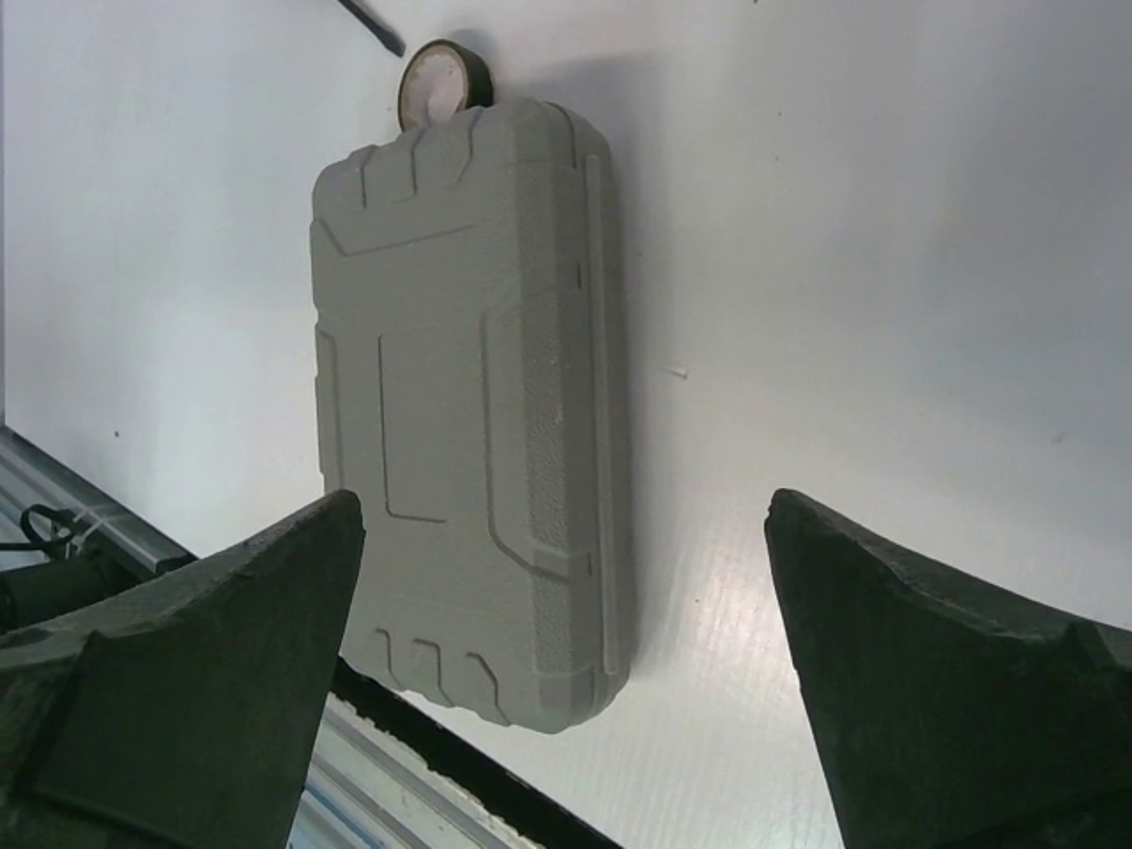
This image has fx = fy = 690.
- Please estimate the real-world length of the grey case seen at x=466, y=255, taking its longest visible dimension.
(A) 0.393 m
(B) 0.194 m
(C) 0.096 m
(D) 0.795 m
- B
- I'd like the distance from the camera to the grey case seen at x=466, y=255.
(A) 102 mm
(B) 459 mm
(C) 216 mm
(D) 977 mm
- C
